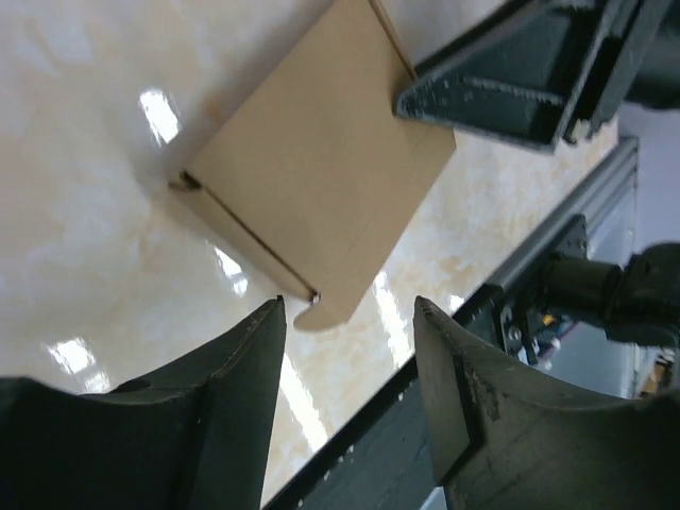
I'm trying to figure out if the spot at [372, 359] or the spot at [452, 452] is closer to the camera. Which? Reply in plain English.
In this photo, of the spot at [372, 359] and the spot at [452, 452], the one closer to the camera is the spot at [452, 452].
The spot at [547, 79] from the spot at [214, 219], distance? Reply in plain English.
The spot at [547, 79] and the spot at [214, 219] sit about 165 mm from each other.
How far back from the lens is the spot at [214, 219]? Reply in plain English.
The range from the camera to the spot at [214, 219] is 173 mm.
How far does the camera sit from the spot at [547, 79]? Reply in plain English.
From the lens, the spot at [547, 79] is about 193 mm away.
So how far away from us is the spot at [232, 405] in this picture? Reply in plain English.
The spot at [232, 405] lies at roughly 82 mm from the camera.
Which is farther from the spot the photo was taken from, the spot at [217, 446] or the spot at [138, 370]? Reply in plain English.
Of the spot at [217, 446] and the spot at [138, 370], the one farther from the camera is the spot at [138, 370].
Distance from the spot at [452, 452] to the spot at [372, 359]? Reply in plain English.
Going straight from the spot at [372, 359] to the spot at [452, 452] covers 195 mm.
